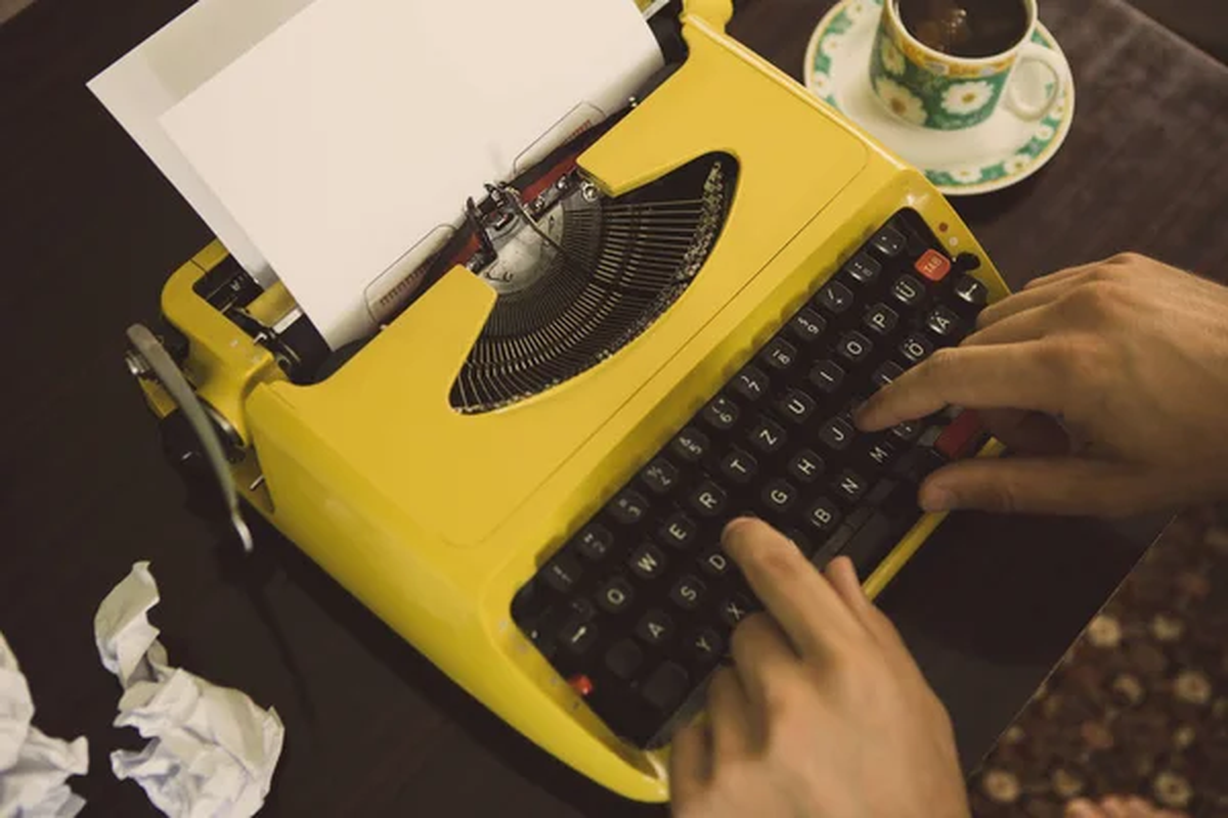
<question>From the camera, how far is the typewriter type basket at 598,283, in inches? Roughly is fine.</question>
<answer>around 34in</answer>
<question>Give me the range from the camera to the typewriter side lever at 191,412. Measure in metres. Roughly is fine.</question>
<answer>around 0.71m</answer>
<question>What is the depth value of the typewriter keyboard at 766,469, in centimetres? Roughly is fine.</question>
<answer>around 81cm</answer>
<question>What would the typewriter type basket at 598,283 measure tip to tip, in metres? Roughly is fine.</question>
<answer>around 0.18m</answer>
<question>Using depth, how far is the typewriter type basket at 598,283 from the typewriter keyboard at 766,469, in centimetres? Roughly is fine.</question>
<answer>around 13cm</answer>
